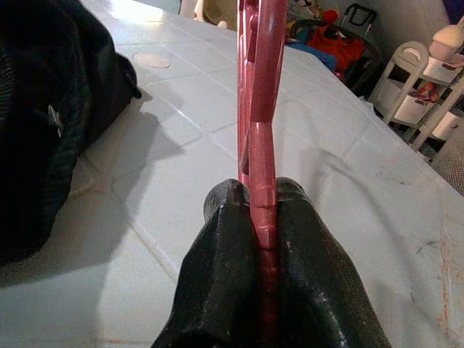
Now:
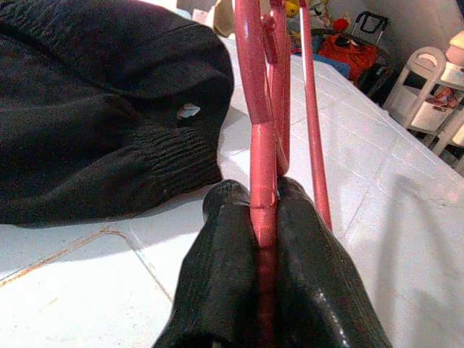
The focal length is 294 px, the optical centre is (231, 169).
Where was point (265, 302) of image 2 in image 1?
on the gripper
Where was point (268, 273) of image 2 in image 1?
on the gripper
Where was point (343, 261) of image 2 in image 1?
on the gripper
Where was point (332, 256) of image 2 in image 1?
on the gripper
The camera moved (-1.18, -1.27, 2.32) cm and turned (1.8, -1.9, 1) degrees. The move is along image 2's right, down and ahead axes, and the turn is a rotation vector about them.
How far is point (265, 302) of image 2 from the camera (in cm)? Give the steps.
In image 1: it moves with the camera, so can't triangulate
Estimated depth ≈ 6.5 cm
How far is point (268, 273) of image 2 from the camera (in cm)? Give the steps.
In image 1: it moves with the camera, so can't triangulate
Estimated depth ≈ 6.6 cm
